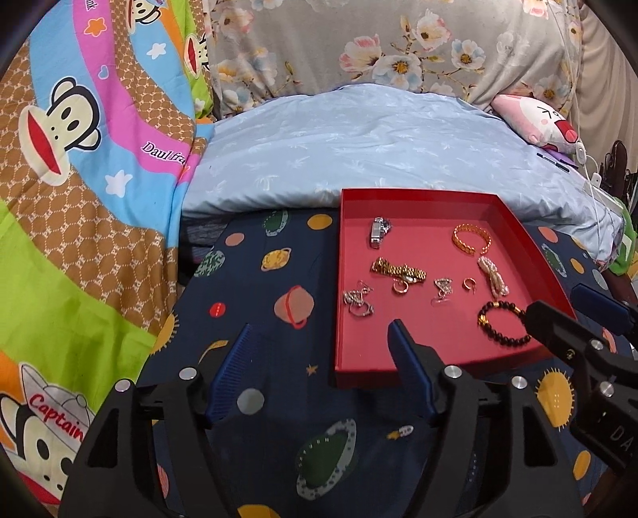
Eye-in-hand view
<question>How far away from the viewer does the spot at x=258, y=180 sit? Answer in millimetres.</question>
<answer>374</answer>
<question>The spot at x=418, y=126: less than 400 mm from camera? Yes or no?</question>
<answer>no</answer>
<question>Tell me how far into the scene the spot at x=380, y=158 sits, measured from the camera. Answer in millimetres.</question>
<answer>408</answer>
